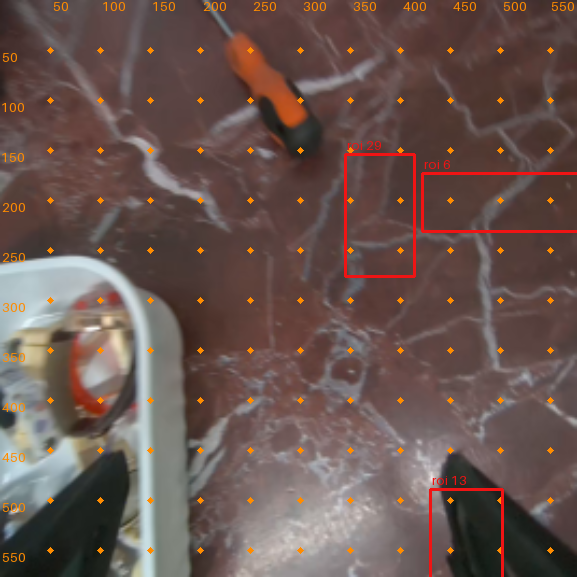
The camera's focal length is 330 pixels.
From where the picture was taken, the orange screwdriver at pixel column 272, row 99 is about 20.7 centimetres away.
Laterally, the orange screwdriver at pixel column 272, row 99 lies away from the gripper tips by 0.5 centimetres to the left.
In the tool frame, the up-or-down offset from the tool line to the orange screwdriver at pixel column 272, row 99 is 9.3 centimetres up.
